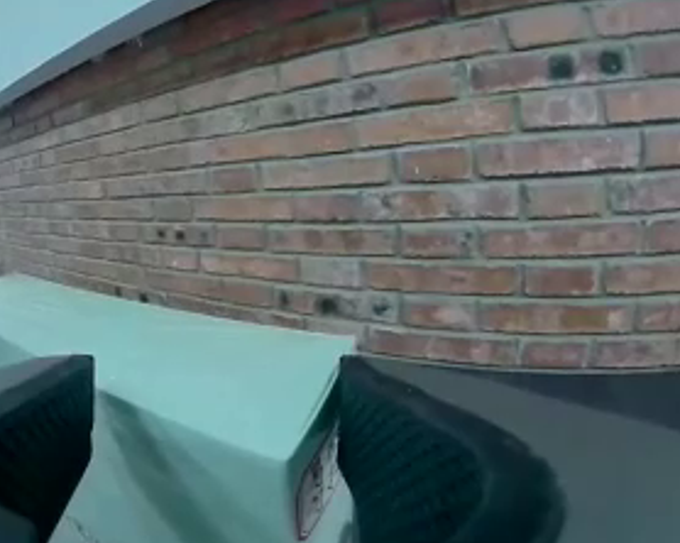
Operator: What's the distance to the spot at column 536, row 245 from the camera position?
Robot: around 0.562m
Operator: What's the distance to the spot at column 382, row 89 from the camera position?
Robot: around 0.543m
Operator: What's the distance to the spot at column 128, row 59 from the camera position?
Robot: around 0.658m
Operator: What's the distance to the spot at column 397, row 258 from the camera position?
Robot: around 0.636m
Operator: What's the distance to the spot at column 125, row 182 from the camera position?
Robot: around 0.783m
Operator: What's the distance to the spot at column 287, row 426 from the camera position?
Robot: around 0.090m
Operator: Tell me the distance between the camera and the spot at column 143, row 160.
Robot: around 0.742m
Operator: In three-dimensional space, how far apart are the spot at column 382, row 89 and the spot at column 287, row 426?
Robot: around 0.557m
